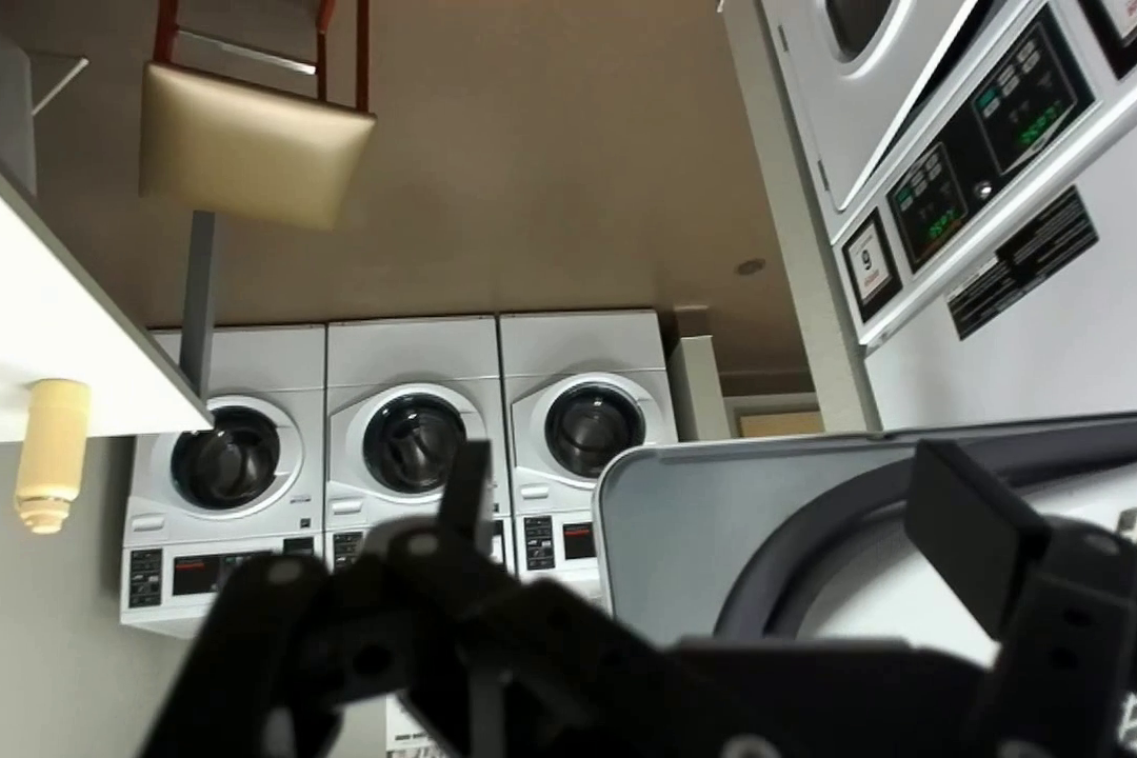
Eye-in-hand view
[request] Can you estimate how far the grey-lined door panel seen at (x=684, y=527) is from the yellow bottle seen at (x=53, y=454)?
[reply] 5.4 ft.
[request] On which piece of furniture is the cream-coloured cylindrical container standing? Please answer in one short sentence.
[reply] The container is standing on the white table.
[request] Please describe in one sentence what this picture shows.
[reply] The picture shows an upside-down view of a laundry room with white front-loading machines, a chair with a beige seat, a white table and a black gripper in the foreground.
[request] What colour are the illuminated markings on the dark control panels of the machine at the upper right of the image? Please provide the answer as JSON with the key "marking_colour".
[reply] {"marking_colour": "green"}
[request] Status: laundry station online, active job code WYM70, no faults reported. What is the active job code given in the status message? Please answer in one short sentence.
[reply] The active job code is WYM70.
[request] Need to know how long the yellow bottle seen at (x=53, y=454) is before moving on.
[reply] 1.0 ft.
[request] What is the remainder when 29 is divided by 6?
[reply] The remainder is 5.
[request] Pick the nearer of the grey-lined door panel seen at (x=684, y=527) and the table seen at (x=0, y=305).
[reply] The grey-lined door panel.
